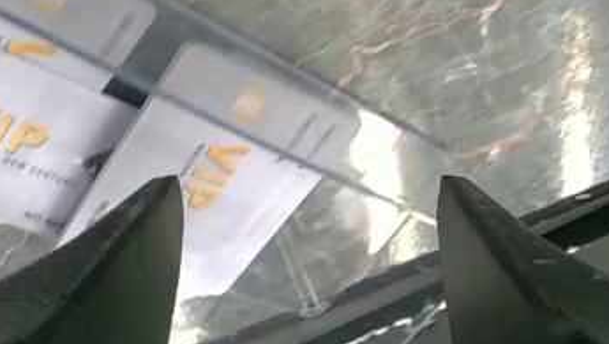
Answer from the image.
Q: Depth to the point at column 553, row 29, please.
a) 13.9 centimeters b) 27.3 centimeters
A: b)
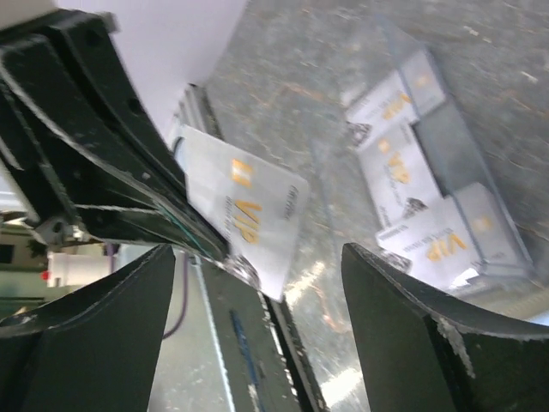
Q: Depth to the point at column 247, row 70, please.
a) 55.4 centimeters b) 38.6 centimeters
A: a)
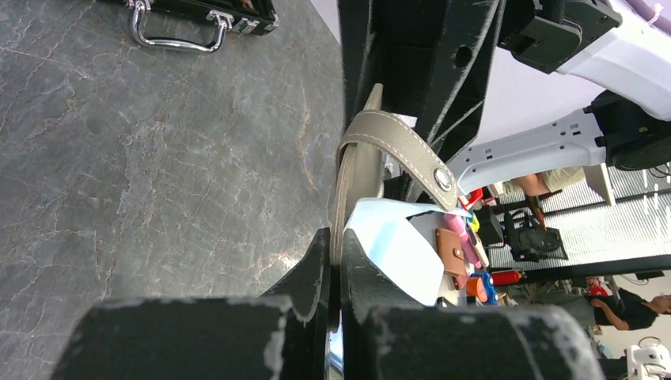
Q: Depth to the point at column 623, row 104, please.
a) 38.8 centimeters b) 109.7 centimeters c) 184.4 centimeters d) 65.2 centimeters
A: a)
